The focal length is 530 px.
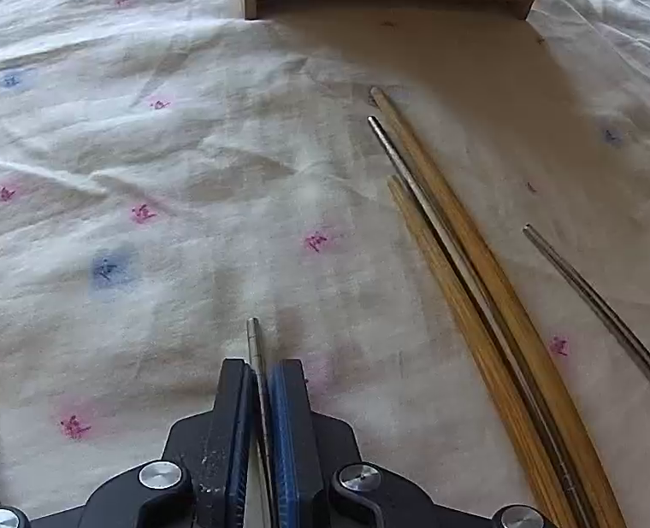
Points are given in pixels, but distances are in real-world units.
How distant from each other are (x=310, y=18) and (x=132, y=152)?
9.7cm

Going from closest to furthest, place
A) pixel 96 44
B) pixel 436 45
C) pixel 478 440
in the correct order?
pixel 478 440
pixel 96 44
pixel 436 45

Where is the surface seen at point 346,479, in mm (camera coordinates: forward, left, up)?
(74, -4, -32)

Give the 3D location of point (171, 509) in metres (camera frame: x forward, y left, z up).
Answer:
(0.067, 0.021, -0.035)

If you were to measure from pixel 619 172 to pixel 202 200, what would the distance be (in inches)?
6.09

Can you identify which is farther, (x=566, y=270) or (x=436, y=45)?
(x=436, y=45)

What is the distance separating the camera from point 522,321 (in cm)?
14.2

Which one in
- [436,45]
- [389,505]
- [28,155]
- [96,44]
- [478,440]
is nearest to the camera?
[389,505]

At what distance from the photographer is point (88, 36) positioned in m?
0.18

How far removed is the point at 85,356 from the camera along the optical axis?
0.12 meters

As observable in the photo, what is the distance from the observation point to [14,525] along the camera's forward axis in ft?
0.18

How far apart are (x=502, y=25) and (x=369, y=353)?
173 mm

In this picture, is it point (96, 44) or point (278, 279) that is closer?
point (278, 279)

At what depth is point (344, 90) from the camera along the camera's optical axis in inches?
7.10

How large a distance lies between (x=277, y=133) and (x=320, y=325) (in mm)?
67

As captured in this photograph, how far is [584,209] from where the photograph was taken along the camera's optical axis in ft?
0.55

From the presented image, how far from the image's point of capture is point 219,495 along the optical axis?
70mm

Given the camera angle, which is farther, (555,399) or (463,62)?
(463,62)

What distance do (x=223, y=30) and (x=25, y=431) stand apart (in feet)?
0.53

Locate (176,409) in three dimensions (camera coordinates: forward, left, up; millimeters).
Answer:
(120, 35, -35)

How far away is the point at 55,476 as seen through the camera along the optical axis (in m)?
0.11

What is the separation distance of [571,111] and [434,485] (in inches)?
6.11

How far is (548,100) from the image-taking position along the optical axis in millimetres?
194
